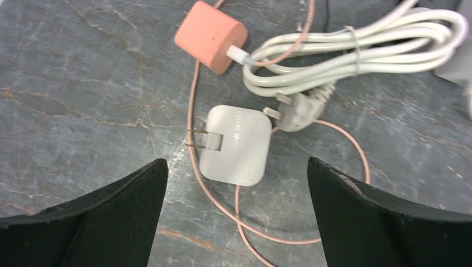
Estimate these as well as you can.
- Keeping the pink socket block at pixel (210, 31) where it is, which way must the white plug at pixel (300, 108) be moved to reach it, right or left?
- left
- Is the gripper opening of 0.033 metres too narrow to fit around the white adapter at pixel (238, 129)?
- yep
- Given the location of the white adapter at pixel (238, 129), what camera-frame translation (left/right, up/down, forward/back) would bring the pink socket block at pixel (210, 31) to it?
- 0.021 metres right, 0.074 metres down and 0.020 metres forward
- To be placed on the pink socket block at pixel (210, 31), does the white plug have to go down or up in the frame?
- up
